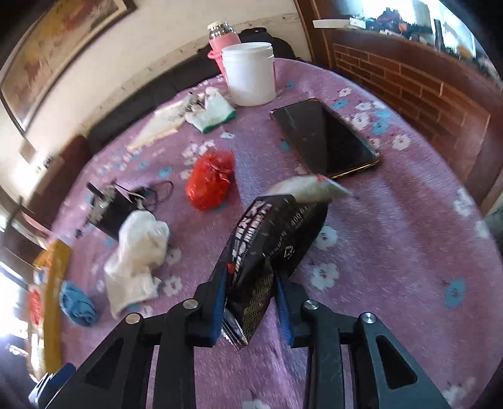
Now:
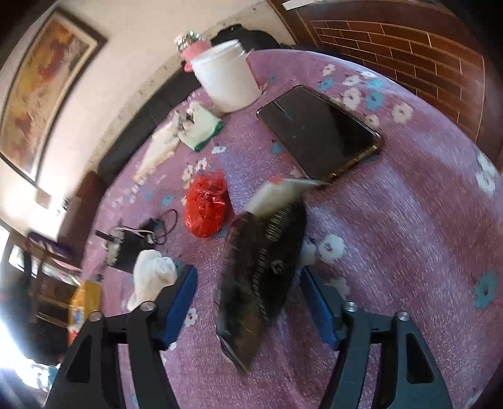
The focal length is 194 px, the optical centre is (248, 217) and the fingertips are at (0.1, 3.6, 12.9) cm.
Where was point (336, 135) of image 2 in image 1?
[341, 147]
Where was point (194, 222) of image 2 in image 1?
[198, 191]
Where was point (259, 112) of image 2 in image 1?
[273, 112]
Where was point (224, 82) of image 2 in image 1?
[249, 77]
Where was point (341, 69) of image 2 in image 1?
[356, 95]
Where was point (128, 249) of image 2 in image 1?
[116, 209]
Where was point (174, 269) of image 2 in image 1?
[167, 234]
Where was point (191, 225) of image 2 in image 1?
[194, 194]
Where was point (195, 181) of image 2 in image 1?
[203, 156]
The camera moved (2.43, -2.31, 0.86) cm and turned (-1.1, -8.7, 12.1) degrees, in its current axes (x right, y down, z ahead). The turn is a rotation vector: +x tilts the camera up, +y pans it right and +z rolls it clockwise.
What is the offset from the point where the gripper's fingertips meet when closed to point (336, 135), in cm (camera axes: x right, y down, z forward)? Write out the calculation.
Match in image 1: (341, 147)
Lens distortion: large, but it has little effect on this depth
Corrected for the turn = (341, 147) rotated by (1.1, 8.7, -12.1) degrees = (362, 114)
Disparity in x = 362 - 336 = 26 px
Pixels from centre = 362 - 248 = 114 px
Depth = (focal length * move right - pixels from centre * move ahead) / disparity = (194 * 2.43 - 114 * 0.86) / 26 = (471.42 - 98.04) / 26 = 373.38 / 26 = 14.4 cm
Right of the camera ~ 7.7 cm
Down from the camera ~ -7.0 cm
From the fingertips = (right, down, depth) - fingertips = (7.7, -7.0, 14.4) - (0.1, 3.6, 12.9) = (7.6, -10.6, 1.5) cm
Between the fingers? no
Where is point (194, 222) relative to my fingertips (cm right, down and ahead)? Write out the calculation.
Match in image 1: (198, 191)
Lens distortion: small
Corrected for the turn = (198, 191) rotated by (1.1, 8.7, -12.1) degrees = (224, 196)
Disparity in x = 224 - 194 = 30 px
Pixels from centre = 224 - 248 = -24 px
Depth = (focal length * move right - pixels from centre * move ahead) / disparity = (194 * 2.43 - (-24) * 0.86) / 30 = (471.42 - (-20.64)) / 30 = 492.06 / 30 = 16.4 cm
Right of the camera ~ -4.7 cm
Down from the camera ~ 0.5 cm
From the fingertips = (right, down, depth) - fingertips = (-4.7, 0.5, 16.4) - (0.1, 3.6, 12.9) = (-4.8, -3.1, 3.5) cm
Between the fingers? no
